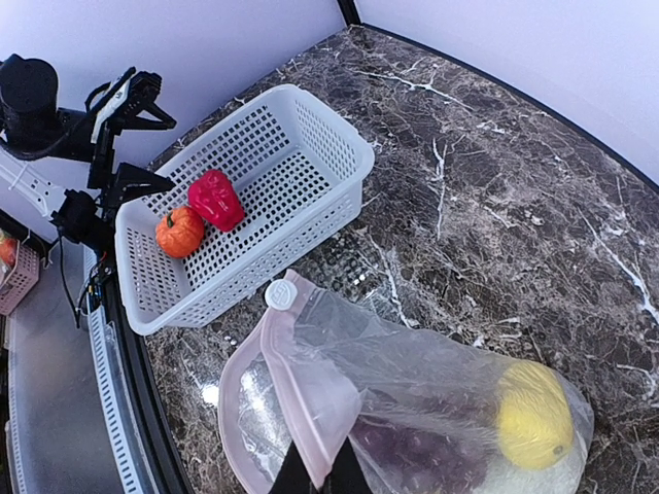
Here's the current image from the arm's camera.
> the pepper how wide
The pepper: about 2.4 inches.
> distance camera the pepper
Roughly 19.1 inches.
